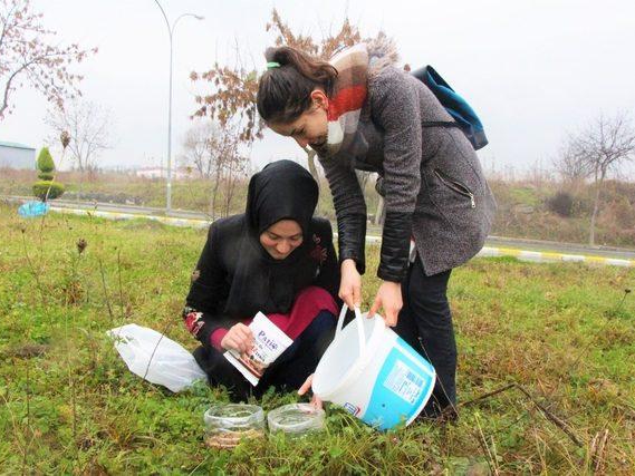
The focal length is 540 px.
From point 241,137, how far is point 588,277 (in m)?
5.17

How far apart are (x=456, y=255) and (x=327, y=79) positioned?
0.75 m

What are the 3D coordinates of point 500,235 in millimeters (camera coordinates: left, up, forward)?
(-6374, 80, 19029)

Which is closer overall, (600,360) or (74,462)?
(74,462)

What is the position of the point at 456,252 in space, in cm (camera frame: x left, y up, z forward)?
(-49, -5, 192)

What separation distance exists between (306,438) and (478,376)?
146cm

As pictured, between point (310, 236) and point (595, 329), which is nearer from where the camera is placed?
point (310, 236)

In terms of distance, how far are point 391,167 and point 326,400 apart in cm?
77

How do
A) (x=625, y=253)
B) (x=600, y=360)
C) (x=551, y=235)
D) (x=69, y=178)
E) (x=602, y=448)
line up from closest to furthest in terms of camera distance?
(x=602, y=448), (x=600, y=360), (x=625, y=253), (x=551, y=235), (x=69, y=178)

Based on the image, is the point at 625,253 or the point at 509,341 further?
the point at 625,253

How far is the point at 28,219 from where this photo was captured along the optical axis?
7599 mm

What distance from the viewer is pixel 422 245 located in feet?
6.38

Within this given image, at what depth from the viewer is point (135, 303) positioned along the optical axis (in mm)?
3563

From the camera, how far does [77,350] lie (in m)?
2.24

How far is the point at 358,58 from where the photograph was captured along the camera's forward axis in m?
1.74

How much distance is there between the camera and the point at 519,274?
637cm

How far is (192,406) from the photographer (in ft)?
6.73

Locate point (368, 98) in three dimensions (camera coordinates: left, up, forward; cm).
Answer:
(-17, 45, 176)

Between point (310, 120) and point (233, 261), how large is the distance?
774 millimetres

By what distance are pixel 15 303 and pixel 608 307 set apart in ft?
14.3

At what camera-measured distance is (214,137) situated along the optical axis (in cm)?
872

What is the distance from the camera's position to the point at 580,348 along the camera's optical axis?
134 inches

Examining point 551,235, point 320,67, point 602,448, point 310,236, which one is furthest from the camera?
point 551,235
